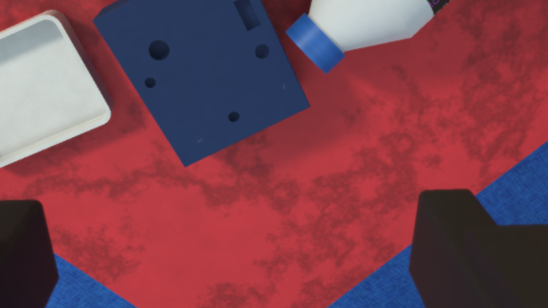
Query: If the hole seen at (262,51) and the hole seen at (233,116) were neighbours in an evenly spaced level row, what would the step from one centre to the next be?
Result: 38 millimeters
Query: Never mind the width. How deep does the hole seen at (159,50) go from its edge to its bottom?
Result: 7 millimeters
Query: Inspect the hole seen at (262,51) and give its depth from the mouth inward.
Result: 4 millimeters
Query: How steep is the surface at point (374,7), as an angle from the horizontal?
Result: 33 degrees
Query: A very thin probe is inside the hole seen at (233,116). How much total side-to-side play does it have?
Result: 6 millimeters
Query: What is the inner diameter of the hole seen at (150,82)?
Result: 6 millimeters
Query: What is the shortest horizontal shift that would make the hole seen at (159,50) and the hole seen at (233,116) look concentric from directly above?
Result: 52 millimeters
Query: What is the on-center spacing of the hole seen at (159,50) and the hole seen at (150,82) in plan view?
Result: 17 millimeters
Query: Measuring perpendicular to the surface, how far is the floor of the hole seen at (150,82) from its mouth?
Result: 4 millimeters
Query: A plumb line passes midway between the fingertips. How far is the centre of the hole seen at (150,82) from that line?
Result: 33 millimeters
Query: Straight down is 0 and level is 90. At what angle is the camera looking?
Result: 28 degrees
